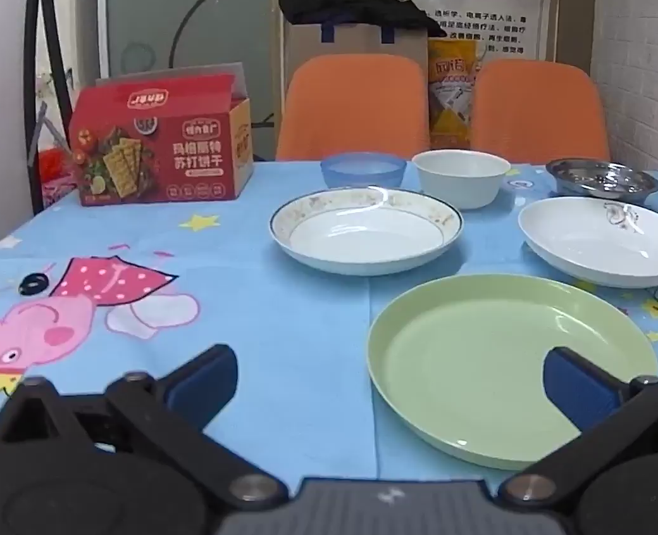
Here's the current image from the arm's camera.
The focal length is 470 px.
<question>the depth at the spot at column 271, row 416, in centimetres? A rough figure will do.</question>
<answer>The spot at column 271, row 416 sits about 25cm away.</answer>
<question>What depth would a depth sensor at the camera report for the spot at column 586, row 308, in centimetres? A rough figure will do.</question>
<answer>Close to 30cm.</answer>
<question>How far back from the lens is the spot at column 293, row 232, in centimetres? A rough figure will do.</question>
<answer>Its depth is about 44cm.</answer>
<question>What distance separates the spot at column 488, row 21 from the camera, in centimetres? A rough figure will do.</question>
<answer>It's about 132cm away.</answer>
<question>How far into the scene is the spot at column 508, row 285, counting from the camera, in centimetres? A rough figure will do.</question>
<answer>33cm from the camera.</answer>
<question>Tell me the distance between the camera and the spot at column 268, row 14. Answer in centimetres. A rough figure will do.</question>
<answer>The camera is 143cm from the spot at column 268, row 14.</answer>
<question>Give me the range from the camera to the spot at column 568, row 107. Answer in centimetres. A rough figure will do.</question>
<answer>It's about 100cm away.</answer>
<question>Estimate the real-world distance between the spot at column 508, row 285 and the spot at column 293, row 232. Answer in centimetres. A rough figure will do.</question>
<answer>roughly 20cm</answer>
